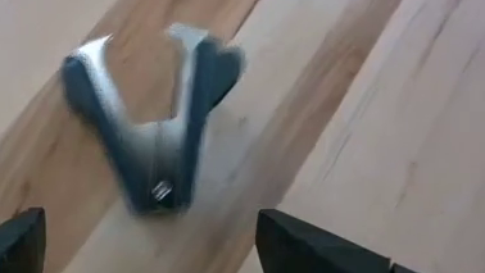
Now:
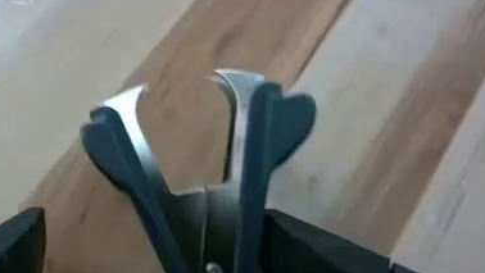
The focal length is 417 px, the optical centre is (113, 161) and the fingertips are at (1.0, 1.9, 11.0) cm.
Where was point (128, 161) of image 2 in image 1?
[96, 100]
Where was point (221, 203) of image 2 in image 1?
[169, 134]
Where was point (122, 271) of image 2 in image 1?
[86, 193]
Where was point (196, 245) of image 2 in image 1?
[147, 169]
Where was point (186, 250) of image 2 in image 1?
[140, 173]
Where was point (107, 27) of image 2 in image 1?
out of view
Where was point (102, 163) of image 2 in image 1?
[74, 101]
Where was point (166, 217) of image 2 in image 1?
[125, 147]
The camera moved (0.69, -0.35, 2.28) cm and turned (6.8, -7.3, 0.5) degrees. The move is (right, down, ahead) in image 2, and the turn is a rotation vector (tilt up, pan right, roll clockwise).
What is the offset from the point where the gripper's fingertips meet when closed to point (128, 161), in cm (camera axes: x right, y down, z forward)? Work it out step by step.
Same point in image 1: (96, 100)
Lens distortion: small
Without the rotation = (96, 100) rotated by (-6.8, 7.3, -0.5) degrees = (149, 150)
Shift in x = 149 - 128 = 21 px
Pixels from centre = 149 - 113 = 36 px
Depth = (focal length * move right - pixels from centre * move ahead) / shift = (417 * 0.69 - 36 * 2.28) / 21 = (287.73 - 82.08) / 21 = 205.65 / 21 = 9.8 cm
Right of the camera = (x - centre x) * depth / focal length = (128 - 113) * 9.8 / 417 = 0.4 cm
Down from the camera = (y - centre y) * depth / focal length = (161 - 161) * 9.8 / 417 = 0.0 cm
Offset = (right, down, depth) - fingertips = (0.4, 0.0, 9.8) - (1.0, 1.9, 11.0) = (-0.6, -1.9, -1.2) cm
Between the fingers? no
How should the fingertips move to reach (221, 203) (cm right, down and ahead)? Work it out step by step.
Same point in image 1: (169, 134)
Lens distortion: small
Without the rotation = (169, 134) rotated by (-6.8, 7.3, -0.5) degrees = (224, 183)
Shift in y = 183 - 203 = -20 px
Pixels from centre = 183 - 161 = 22 px
Depth = (focal length * move down - pixels from centre * move ahead) / shift = (417 * (-0.35) - 22 * 2.28) / (-20) = (-145.95 - 50.16) / (-20) = -196.11 / (-20) = 9.8 cm
Right of the camera = (x - centre x) * depth / focal length = (221 - 113) * 9.8 / 417 = 2.5 cm
Down from the camera = (y - centre y) * depth / focal length = (203 - 161) * 9.8 / 417 = 1.0 cm
Offset = (right, down, depth) - fingertips = (2.5, 1.0, 9.8) - (1.0, 1.9, 11.0) = (1.5, -0.9, -1.2) cm
Between the fingers? maybe
